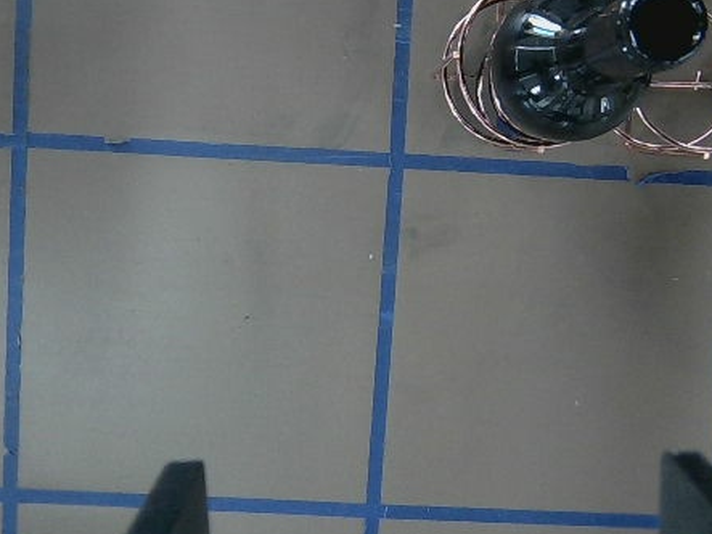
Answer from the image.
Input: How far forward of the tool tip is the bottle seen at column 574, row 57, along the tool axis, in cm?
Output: 14.2
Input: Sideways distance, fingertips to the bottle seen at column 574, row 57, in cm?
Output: 6.7 to the right
